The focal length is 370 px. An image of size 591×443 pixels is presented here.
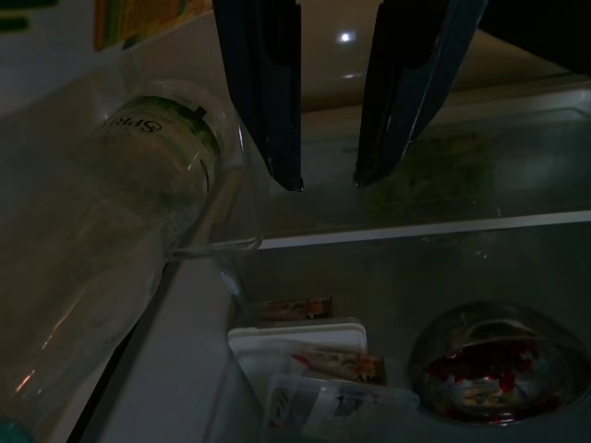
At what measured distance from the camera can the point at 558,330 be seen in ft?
1.142

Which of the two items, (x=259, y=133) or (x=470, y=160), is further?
(x=470, y=160)

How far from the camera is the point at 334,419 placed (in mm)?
398

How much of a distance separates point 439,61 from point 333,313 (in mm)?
362

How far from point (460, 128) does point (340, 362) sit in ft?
1.130

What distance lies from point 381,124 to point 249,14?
0.035 metres

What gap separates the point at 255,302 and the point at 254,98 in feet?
1.225

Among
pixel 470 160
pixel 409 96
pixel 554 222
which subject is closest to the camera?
pixel 409 96

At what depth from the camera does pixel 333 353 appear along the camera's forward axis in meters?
0.382

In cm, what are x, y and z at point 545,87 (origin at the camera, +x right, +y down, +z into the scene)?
(33.3, -19.6, 47.9)

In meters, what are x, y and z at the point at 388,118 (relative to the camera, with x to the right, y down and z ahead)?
(0.020, -0.024, 0.077)

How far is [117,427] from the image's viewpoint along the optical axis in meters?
0.230

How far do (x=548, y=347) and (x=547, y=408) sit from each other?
0.070m

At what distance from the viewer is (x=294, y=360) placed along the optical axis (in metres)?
0.386

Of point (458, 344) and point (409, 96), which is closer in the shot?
point (409, 96)

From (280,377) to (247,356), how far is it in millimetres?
43

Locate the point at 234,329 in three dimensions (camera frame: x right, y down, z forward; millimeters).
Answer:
(-66, 104, 393)

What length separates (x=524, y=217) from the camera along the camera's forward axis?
33.2cm

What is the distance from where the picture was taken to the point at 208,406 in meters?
0.344

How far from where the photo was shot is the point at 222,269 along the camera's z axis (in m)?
0.406

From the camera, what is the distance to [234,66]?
0.070 meters

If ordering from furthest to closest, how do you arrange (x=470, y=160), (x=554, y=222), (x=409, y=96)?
(x=470, y=160) → (x=554, y=222) → (x=409, y=96)
